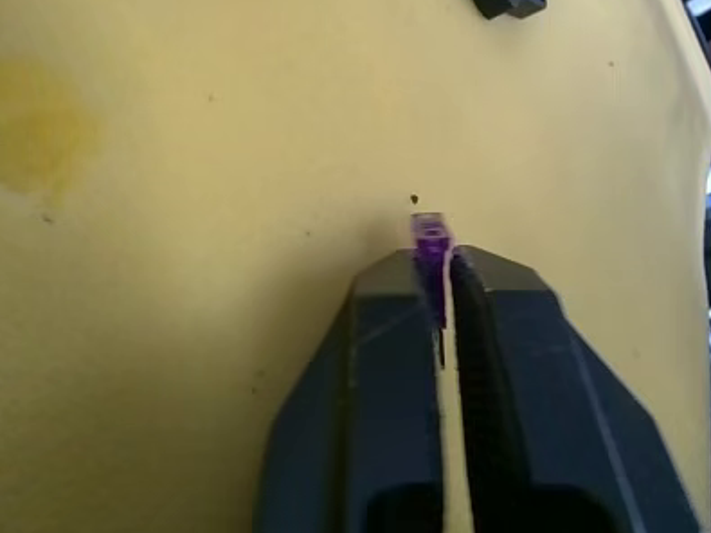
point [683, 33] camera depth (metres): 0.404
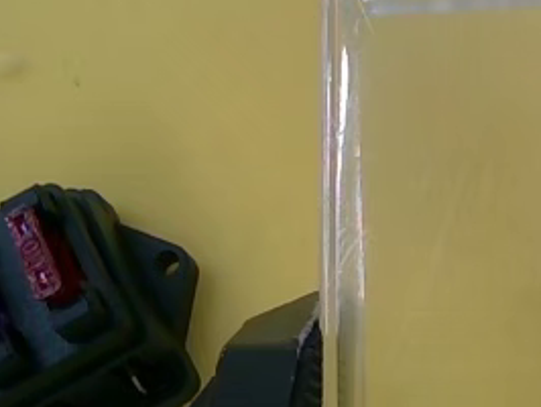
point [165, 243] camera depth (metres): 0.167
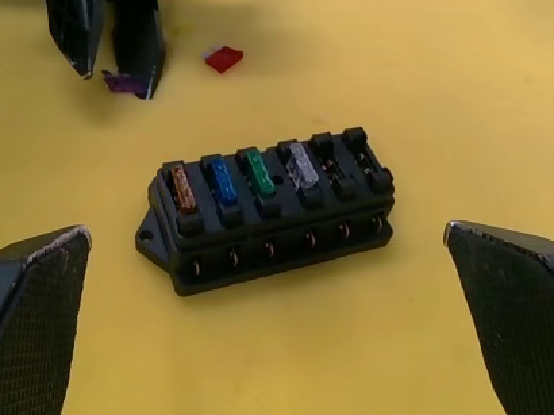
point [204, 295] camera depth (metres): 0.203
